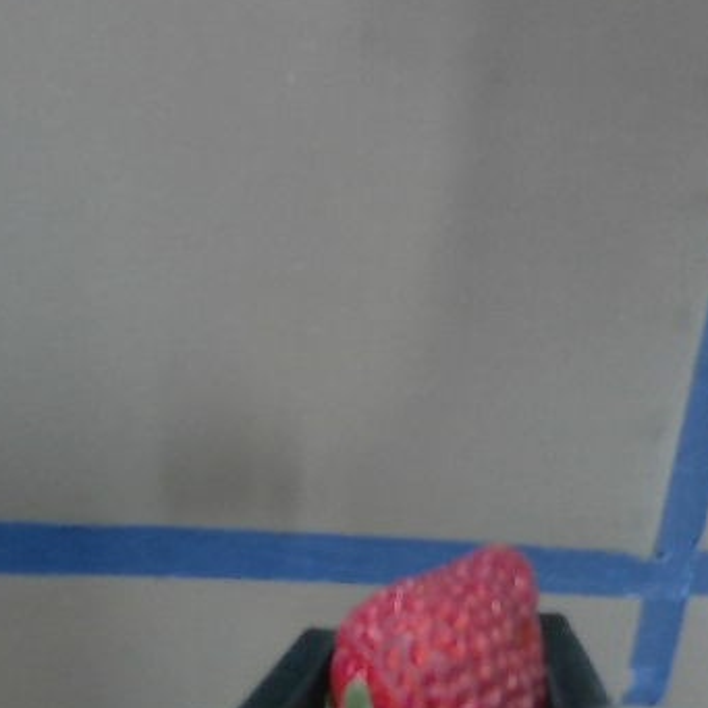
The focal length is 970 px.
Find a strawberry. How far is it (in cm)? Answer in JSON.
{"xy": [439, 659], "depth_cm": 12.7}
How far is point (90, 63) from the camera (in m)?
0.137
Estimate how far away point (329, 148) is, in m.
0.147
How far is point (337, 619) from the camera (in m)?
0.171
